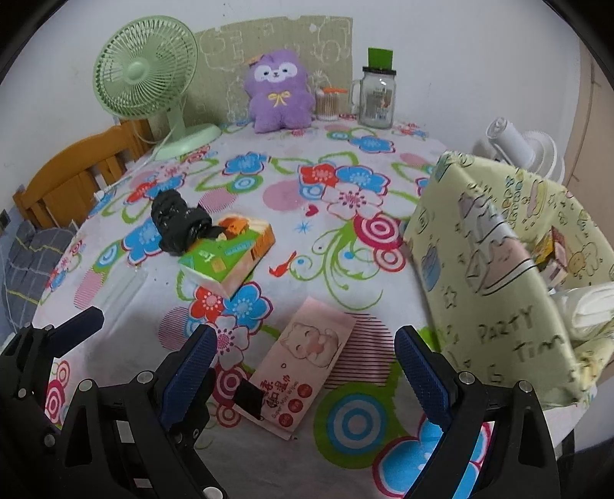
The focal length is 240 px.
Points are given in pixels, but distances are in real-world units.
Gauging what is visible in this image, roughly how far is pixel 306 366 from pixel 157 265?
0.577 feet

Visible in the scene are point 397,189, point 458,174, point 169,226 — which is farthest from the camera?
point 397,189

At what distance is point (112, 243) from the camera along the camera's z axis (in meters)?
0.235

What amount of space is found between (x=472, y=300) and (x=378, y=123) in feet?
1.480

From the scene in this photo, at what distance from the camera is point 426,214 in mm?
150

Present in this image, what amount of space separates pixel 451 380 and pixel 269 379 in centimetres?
10.1

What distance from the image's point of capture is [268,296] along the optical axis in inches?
7.01

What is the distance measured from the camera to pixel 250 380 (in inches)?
5.08

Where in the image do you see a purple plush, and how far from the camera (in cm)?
[278, 90], 37.8 cm

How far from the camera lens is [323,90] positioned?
1.342ft

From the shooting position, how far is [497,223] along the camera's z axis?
3.15 inches

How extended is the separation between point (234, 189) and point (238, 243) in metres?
0.136

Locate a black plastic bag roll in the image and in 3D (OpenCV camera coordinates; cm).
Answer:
[179,223], at (-11.6, -3.7, 19.3)

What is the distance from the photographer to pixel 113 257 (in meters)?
0.217

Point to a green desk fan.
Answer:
(148, 73)

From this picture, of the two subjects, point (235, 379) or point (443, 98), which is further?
point (443, 98)

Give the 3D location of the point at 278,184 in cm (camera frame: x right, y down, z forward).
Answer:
(-3.4, -9.8, 28.3)

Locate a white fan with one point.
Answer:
(518,150)

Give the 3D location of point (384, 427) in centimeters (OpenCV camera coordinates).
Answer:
(4.8, 9.8, 11.1)

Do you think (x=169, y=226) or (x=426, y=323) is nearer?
(x=426, y=323)

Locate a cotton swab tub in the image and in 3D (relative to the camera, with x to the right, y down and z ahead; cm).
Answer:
(327,104), at (5.0, -35.4, 44.0)

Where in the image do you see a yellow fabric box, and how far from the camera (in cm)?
(495,269), 8.1 cm

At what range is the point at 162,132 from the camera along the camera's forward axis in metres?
0.505
